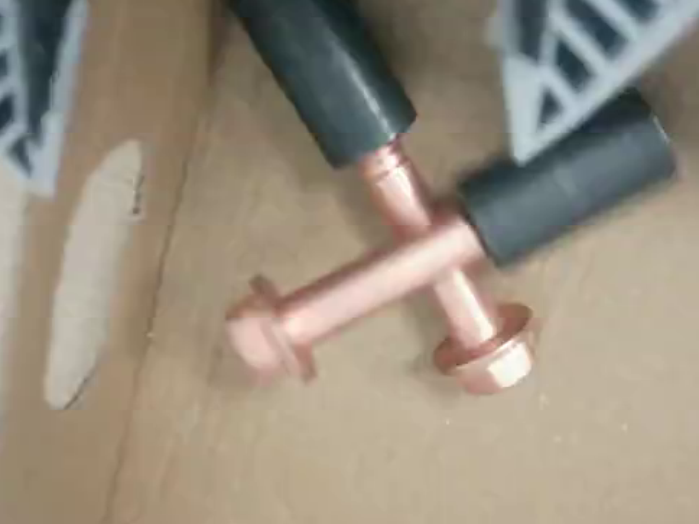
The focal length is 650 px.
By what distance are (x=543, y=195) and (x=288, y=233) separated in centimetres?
6.2

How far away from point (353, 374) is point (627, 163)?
0.083 meters

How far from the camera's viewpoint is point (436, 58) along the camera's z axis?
14.5 cm

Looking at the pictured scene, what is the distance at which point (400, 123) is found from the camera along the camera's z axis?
0.135m

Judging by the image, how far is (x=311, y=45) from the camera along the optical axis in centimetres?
13.1

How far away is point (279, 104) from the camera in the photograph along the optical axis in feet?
0.508

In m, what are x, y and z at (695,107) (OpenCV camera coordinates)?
(0.074, -0.033, 0.139)

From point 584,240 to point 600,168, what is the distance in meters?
0.025

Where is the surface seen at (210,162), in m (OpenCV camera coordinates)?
(-0.034, -0.024, 0.160)

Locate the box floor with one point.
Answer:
(595,474)

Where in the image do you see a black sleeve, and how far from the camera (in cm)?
(322, 62), 13.1 cm

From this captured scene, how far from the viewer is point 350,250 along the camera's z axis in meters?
0.161

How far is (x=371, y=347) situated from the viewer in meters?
0.167

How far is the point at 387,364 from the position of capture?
0.167 metres

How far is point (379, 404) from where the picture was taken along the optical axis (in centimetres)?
17.1
